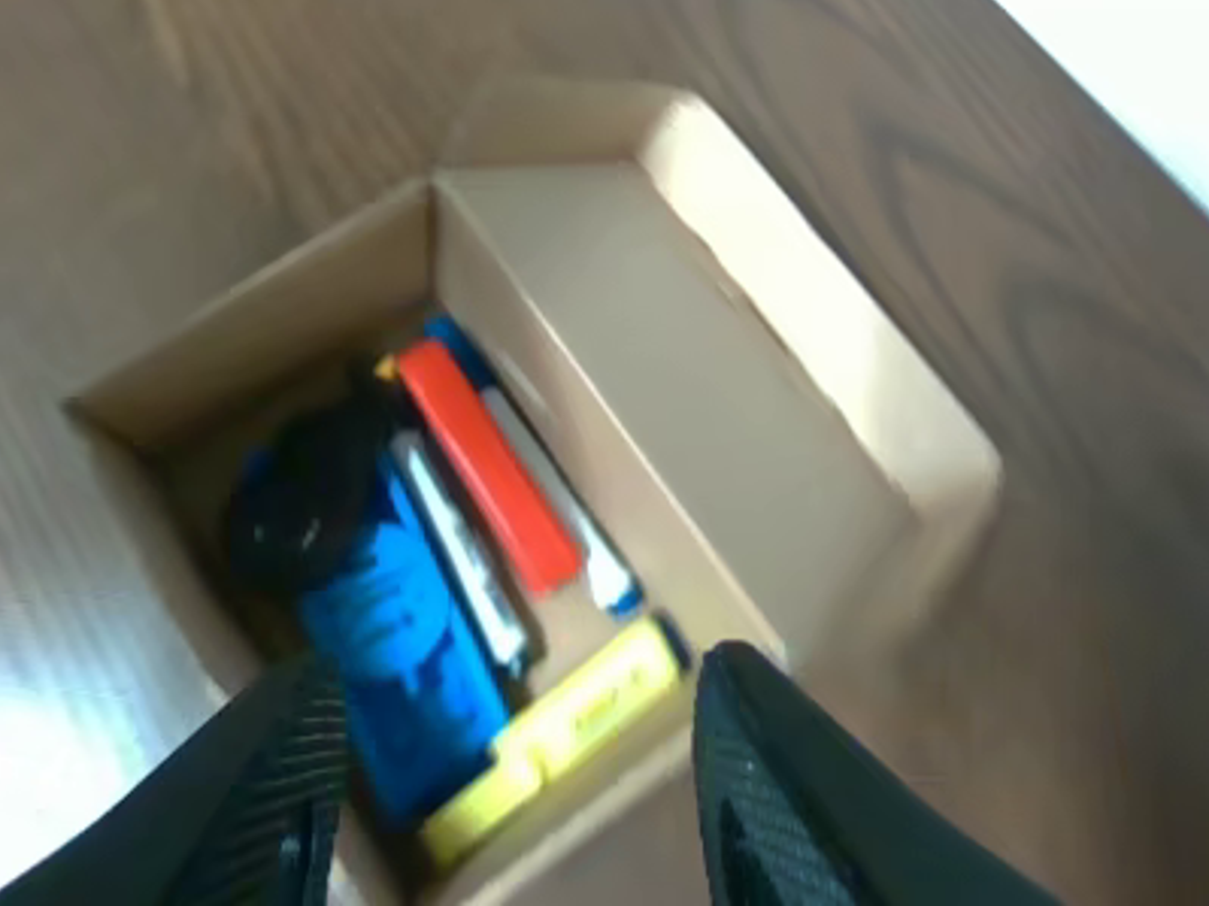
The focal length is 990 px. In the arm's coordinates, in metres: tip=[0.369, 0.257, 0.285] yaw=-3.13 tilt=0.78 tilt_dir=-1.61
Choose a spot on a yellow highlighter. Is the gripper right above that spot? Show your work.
Yellow highlighter: at (598, 698)
Going straight down, the gripper lands at: (476, 719)
Gap right in the picture ≈ 0.044 m
Gap up in the picture ≈ 0.006 m
Picture right, in the arm's axes = (cos(yaw), sin(yaw)) = (cos(-3.13), sin(-3.13)) = (-1.000, -0.012)
Picture up, in the arm's axes = (-sin(yaw), cos(yaw)) = (0.012, -1.000)
Move = gap right × picture right + gap up × picture up = 0.044 × (-1.000, -0.012) + 0.006 × (0.012, -1.000) = (-0.044, -0.007) m
Target = tip + move = (0.369, 0.257) + (-0.044, -0.007) = (0.325, 0.250) m
Distance to move = √((-0.044)² + (-0.007)²) = 0.045 m
Lined up (within 0.02 m)? 0.045 ≥ 0.02, so no
